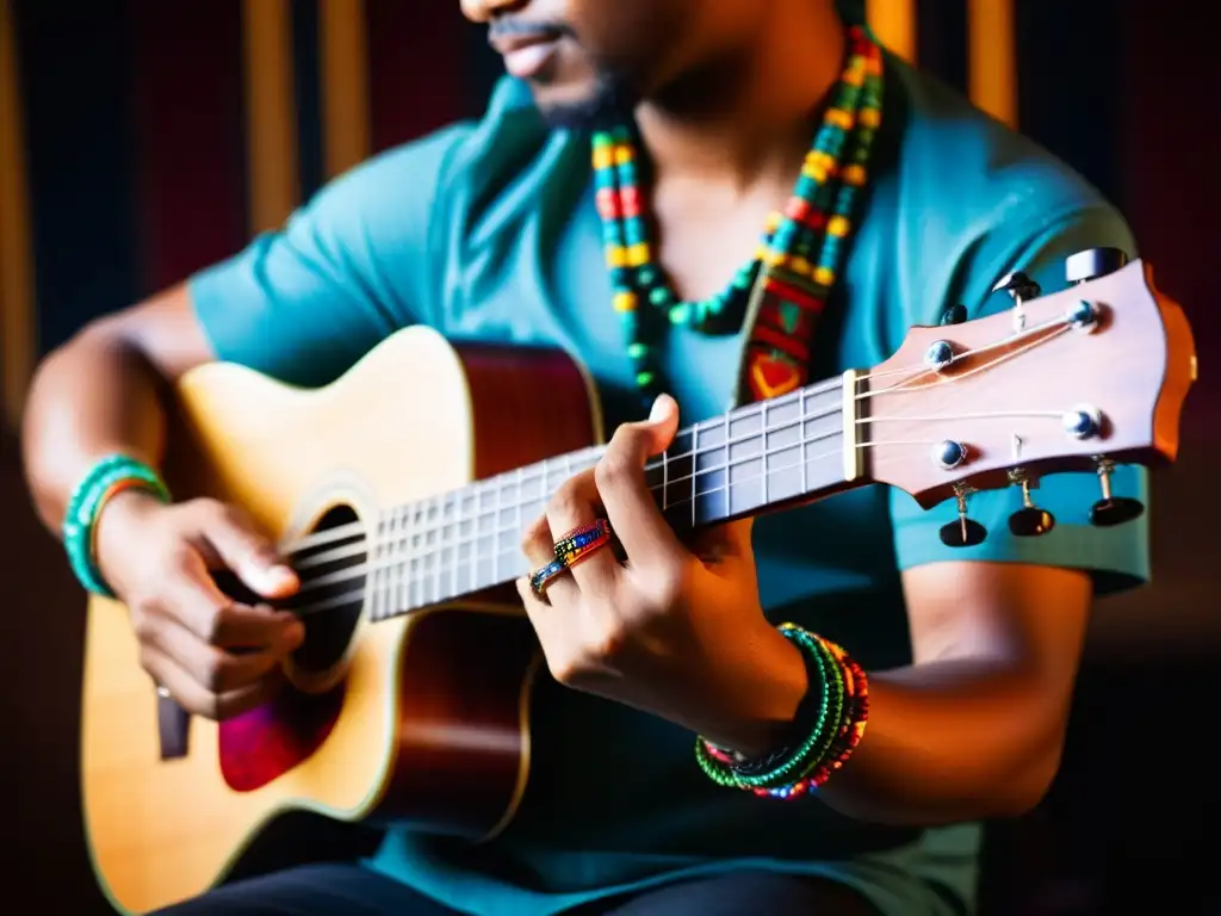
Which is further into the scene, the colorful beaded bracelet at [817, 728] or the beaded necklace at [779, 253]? the beaded necklace
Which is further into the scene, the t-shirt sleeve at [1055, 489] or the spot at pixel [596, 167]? the spot at pixel [596, 167]
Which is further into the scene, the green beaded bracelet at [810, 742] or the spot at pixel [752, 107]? the spot at pixel [752, 107]
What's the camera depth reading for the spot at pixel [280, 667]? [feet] 4.2 feet
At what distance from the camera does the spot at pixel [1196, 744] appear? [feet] 4.5 feet
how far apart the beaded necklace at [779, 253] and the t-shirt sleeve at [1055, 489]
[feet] 0.7 feet
